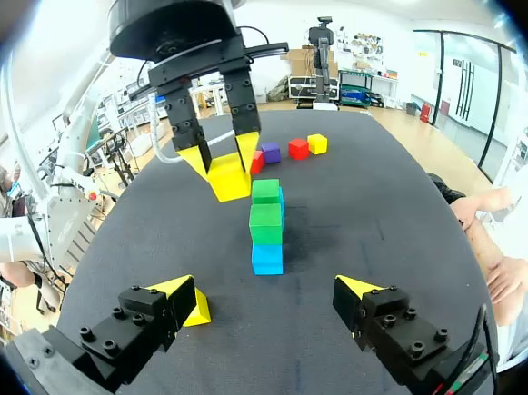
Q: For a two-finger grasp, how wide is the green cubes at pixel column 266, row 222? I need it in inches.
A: 1.1in
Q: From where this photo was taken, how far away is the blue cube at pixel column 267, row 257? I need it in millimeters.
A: 185mm
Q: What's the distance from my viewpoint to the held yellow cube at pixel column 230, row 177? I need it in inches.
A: 6.1in
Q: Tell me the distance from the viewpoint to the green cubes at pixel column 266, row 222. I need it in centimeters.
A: 17.6cm
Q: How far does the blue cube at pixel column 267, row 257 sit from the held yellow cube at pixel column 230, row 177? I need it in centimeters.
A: 8.4cm
